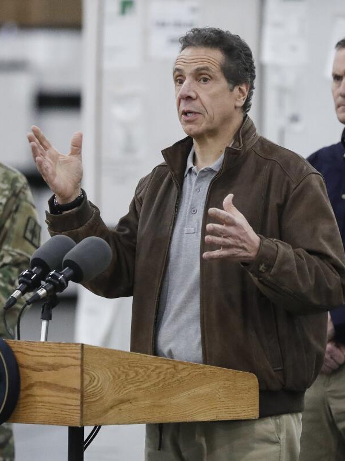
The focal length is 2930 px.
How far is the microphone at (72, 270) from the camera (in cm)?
618.7
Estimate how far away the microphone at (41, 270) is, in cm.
620.1
